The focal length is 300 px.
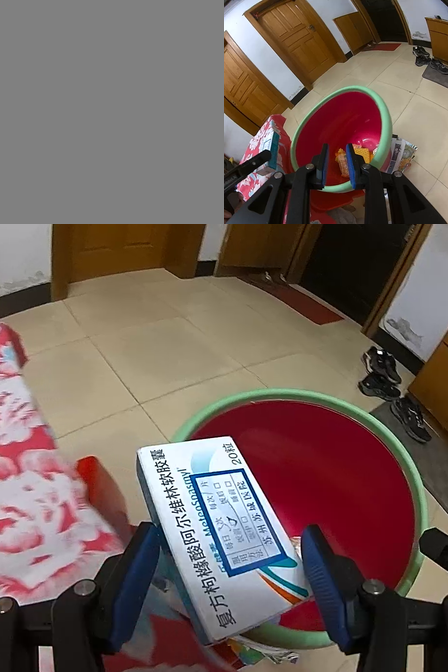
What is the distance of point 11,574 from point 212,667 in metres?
0.117

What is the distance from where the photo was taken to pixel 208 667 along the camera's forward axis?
0.388ft

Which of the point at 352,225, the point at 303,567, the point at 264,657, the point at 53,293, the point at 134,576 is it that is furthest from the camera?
the point at 352,225

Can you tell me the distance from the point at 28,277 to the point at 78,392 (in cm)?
85.8

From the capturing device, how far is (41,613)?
2.50 inches

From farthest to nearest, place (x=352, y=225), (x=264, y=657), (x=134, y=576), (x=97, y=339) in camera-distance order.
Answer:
(x=352, y=225)
(x=97, y=339)
(x=264, y=657)
(x=134, y=576)

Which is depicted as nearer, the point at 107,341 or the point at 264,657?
the point at 264,657

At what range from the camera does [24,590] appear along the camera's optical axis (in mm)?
118

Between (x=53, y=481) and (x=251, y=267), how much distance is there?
7.871 feet

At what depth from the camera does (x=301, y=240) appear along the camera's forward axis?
1974mm

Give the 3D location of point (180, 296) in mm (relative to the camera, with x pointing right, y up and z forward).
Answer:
(-261, 897, 1602)

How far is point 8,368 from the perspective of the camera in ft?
0.702

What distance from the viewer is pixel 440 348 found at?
1.168 metres

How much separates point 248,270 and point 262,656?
2.407 metres

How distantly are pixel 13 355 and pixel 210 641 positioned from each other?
0.288 m

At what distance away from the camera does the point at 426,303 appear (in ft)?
4.938

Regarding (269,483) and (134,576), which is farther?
(269,483)

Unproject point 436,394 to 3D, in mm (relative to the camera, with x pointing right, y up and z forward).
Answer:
(1123, 291, 1274)

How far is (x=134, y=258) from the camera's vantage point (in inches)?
65.37

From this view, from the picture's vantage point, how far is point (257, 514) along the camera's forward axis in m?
0.125

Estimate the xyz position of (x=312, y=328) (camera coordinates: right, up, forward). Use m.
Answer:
(0.556, 0.765, 1.741)

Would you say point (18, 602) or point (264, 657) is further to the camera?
point (264, 657)

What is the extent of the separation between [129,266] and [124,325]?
0.792 m
